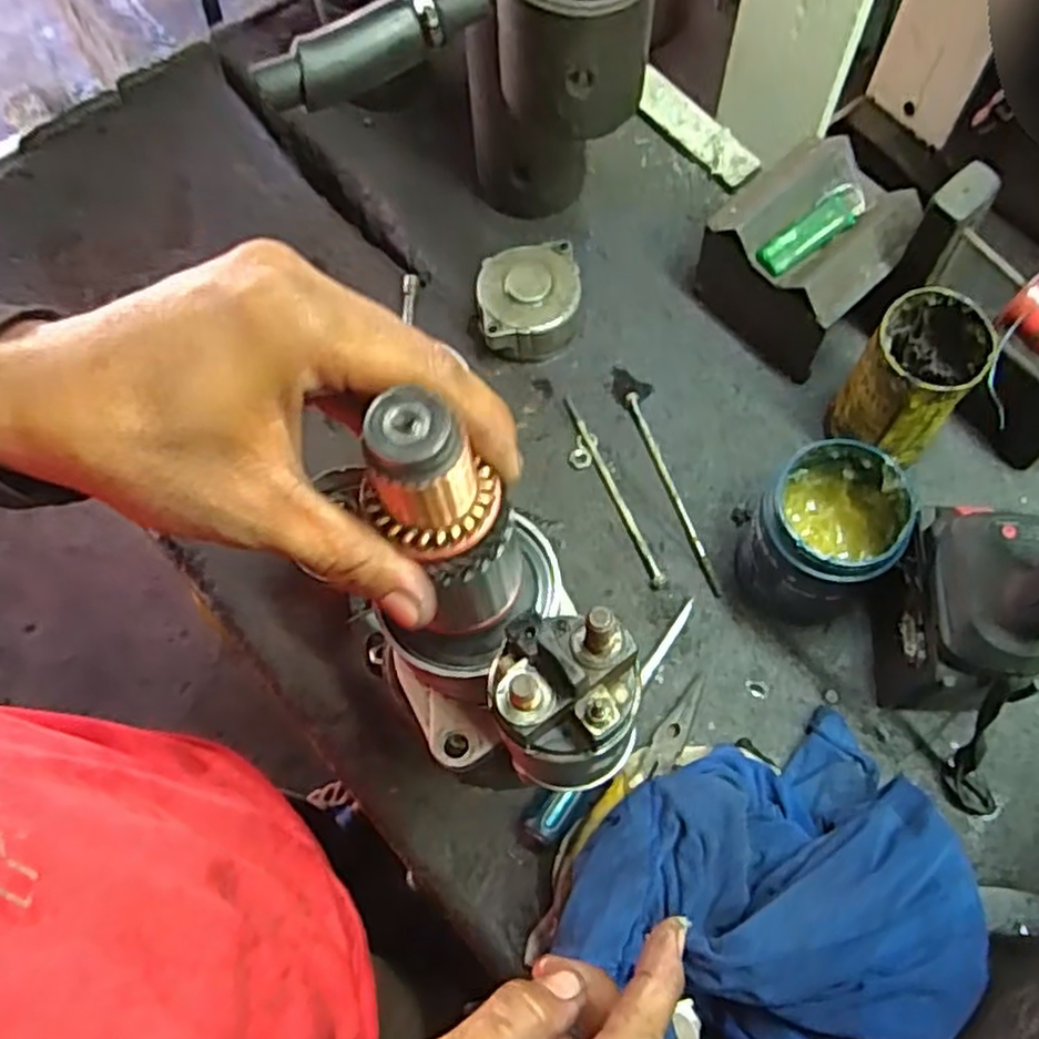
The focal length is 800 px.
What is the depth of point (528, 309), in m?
0.59
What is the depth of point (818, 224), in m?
0.56
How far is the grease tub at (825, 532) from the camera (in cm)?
52.8
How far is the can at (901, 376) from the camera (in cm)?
55.9
